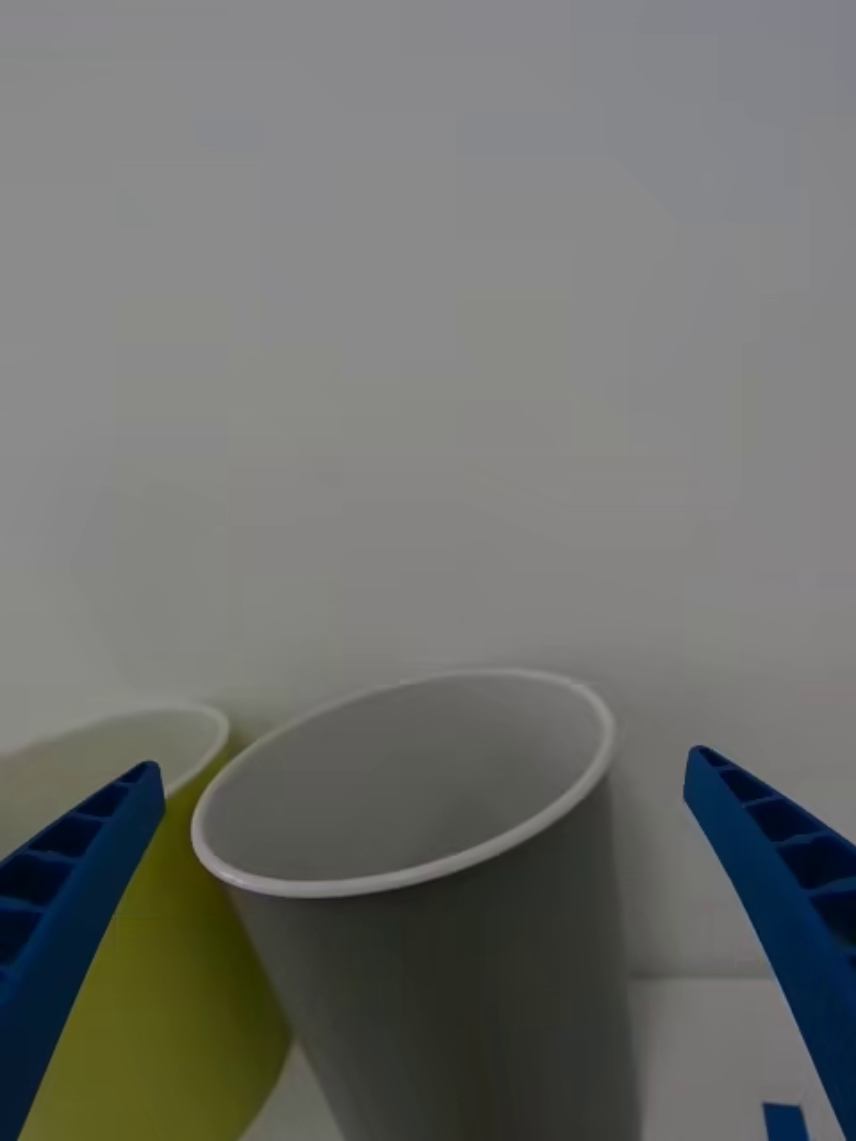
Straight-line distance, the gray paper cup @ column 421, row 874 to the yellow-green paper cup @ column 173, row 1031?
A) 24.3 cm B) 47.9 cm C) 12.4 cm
A
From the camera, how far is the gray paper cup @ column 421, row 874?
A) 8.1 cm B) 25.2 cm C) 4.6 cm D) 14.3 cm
B
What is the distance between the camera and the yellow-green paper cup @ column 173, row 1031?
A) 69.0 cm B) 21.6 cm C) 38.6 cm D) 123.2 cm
C
